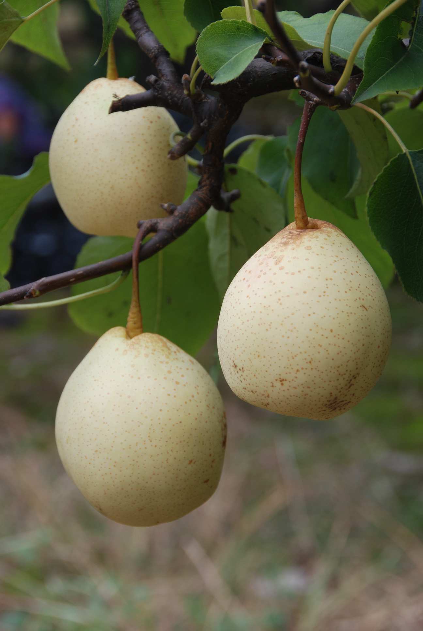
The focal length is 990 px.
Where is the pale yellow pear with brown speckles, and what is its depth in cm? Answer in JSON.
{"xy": [305, 325], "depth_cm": 39.9}
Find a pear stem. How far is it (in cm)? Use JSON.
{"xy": [299, 154], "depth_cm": 41.6}
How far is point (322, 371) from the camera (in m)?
0.402
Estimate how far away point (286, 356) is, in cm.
40.2
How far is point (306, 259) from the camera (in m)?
0.409
